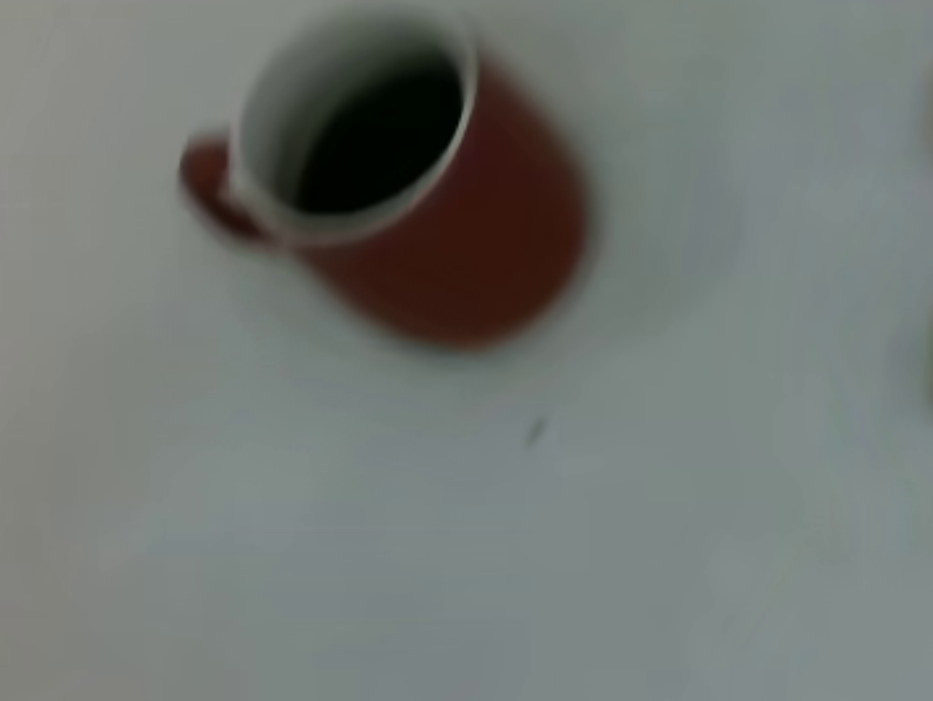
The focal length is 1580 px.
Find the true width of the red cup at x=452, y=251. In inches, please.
The red cup at x=452, y=251 is approximately 4.5in in width.
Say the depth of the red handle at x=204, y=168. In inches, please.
Measured from the camera, the red handle at x=204, y=168 is 21.1in away.
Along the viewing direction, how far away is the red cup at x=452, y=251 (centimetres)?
The red cup at x=452, y=251 is at a depth of 47.1cm.
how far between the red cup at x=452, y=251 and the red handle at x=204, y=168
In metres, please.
The Euclidean distance from the red cup at x=452, y=251 to the red handle at x=204, y=168 measures 0.117m.
